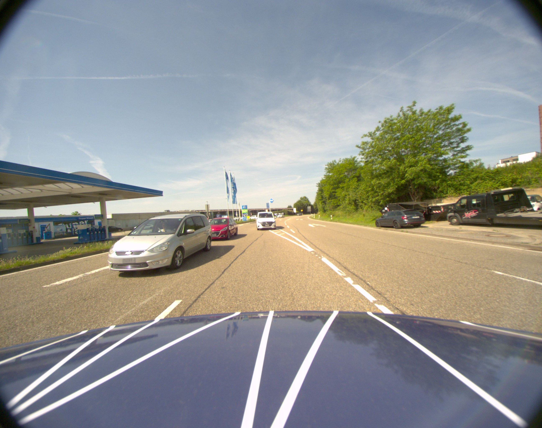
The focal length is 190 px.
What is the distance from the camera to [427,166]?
58.3 ft

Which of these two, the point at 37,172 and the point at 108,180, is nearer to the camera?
the point at 37,172

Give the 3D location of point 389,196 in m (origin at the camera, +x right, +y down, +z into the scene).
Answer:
(15.35, -2.49, 24.88)

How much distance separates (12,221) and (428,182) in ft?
188

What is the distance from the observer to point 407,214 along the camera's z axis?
14.1m

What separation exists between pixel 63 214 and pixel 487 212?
6299cm

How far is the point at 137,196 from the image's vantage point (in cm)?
2396

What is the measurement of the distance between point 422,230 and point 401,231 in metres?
1.25

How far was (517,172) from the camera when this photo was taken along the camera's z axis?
1626 cm

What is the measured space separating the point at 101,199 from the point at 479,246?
31444 mm

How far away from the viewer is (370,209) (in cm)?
2576

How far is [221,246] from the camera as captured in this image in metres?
10.6

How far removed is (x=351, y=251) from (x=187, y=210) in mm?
72324

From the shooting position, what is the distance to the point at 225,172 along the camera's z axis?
108ft

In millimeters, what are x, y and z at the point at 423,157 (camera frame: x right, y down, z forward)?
(14420, -5571, 18162)

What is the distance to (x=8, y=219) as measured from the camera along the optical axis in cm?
2883

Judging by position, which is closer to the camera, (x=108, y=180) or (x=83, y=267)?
(x=83, y=267)

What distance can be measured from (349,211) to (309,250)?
2678 cm

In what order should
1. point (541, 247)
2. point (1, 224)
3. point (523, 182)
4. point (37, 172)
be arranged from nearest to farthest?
1. point (541, 247)
2. point (37, 172)
3. point (523, 182)
4. point (1, 224)

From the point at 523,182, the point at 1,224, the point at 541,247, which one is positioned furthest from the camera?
the point at 1,224

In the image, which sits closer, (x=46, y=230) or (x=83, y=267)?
(x=83, y=267)

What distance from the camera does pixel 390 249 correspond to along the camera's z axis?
807 centimetres

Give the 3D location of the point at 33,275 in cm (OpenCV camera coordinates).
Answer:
(-804, 198, 640)
